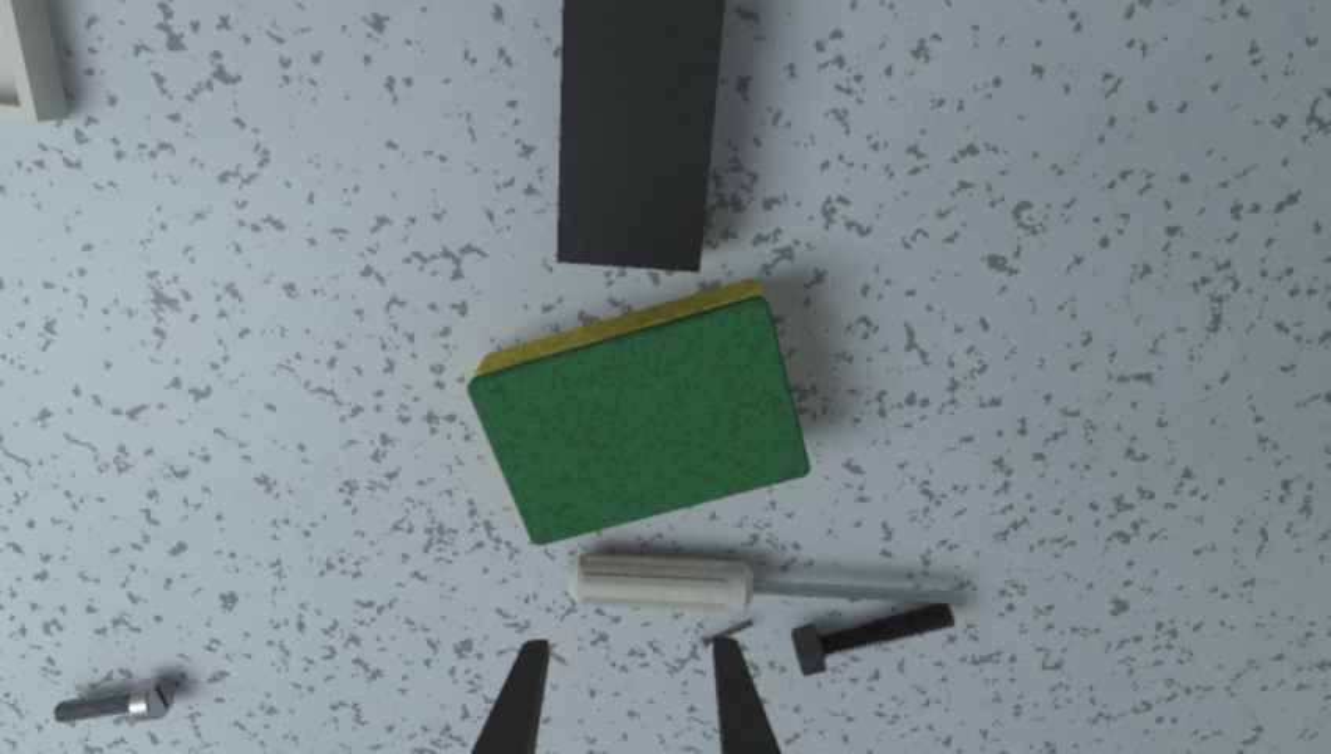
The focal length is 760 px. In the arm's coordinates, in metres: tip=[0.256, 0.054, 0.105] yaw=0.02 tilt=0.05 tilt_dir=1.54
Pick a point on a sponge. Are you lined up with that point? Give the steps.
Sponge: at (642, 413)
Going straight down, the gripper lands at: (640, 415)
Error right in the image ≈ 0.000 m
Error up in the image ≈ 0.001 m
Image right, in the arm's axes = (cos(yaw), sin(yaw)) = (cos(0.02), sin(0.02)) = (1.000, 0.020)
Image up, in the arm's axes = (-sin(yaw), cos(yaw)) = (-0.020, 1.000)
Move = error right * image right + error up * image up = 0.000 * (1.000, 0.020) + 0.001 * (-0.020, 1.000) = (0.000, 0.001) m
Goal = tip + move = (0.256, 0.054) + (0.000, 0.001) = (0.256, 0.055) m
Distance to move = sqrt(0.000^2 + 0.001^2) = 0.001 m
Lined up (within 0.02 m)? 0.001 < 0.02, so yes
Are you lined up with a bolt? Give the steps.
Bolt: at (732, 630)
Going straight down, the gripper lands at: (640, 415)
Error right in the image ≈ 0.031 m
Error up in the image ≈ -0.099 m
Image right, in the arm's axes = (cos(yaw), sin(yaw)) = (cos(0.02), sin(0.02)) = (1.000, 0.020)
Image up, in the arm's axes = (-sin(yaw), cos(yaw)) = (-0.020, 1.000)
Move = error right * image right + error up * image up = 0.031 * (1.000, 0.020) + (-0.099) * (-0.020, 1.000) = (0.033, -0.098) m
Goal = tip + move = (0.256, 0.054) + (0.033, -0.098) = (0.289, -0.044) m
Distance to move = sqrt(0.033^2 + (-0.098)^2) = 0.103 m
Lined up (within 0.02 m)? 0.103 >= 0.02, so no
